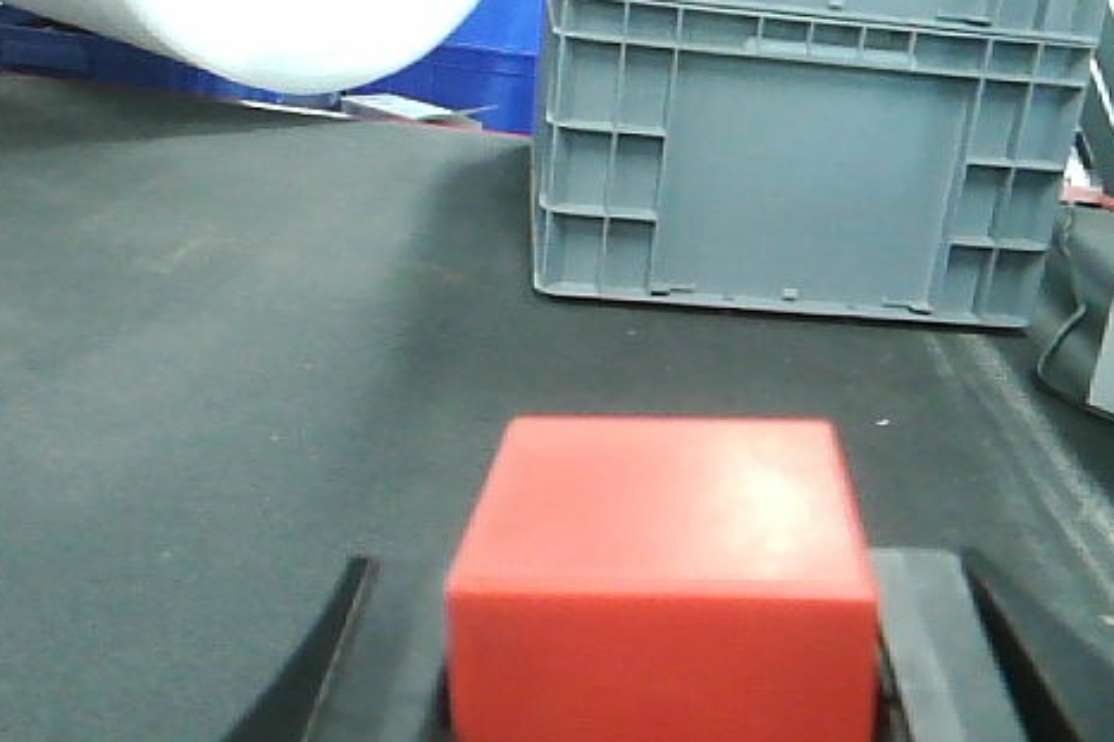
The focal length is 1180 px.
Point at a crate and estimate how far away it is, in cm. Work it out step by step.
Location: (821, 65)
Endpoints: (538, 140), (1061, 192)
Span in pixels = sqrt((1061 - 538)**2 + (192 - 140)**2) = 526 px
Actual span ~ 38.8 cm
Distance = focal length * actual span / span in pixels = 1180 * 38.8 / 526 = 87.0 cm
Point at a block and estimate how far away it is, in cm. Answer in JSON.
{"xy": [661, 616], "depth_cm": 8.6}
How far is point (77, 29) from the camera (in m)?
1.499
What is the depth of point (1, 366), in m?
0.681
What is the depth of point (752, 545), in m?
0.091
